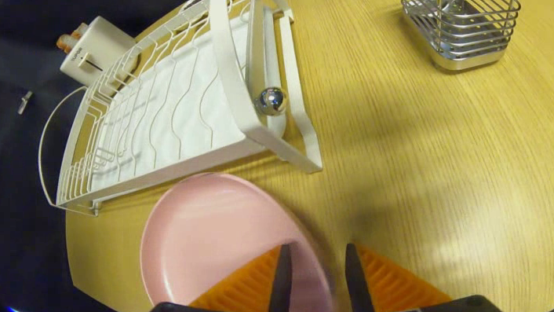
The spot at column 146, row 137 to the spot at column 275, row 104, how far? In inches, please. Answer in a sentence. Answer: A straight line from the spot at column 146, row 137 to the spot at column 275, row 104 would be 10.3in long.
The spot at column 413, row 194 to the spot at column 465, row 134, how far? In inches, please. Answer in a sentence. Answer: A straight line from the spot at column 413, row 194 to the spot at column 465, row 134 would be 2.4in long.
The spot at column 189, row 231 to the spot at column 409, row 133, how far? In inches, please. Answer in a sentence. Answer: A straight line from the spot at column 189, row 231 to the spot at column 409, row 133 would be 7.9in long.
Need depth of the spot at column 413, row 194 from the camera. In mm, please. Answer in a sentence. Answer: The camera sees the spot at column 413, row 194 at a depth of 146mm.
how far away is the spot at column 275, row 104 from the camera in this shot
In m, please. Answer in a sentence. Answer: The distance from the camera to the spot at column 275, row 104 is 0.120m.
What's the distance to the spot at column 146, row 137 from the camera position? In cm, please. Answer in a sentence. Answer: The spot at column 146, row 137 sits 31.4cm from the camera.
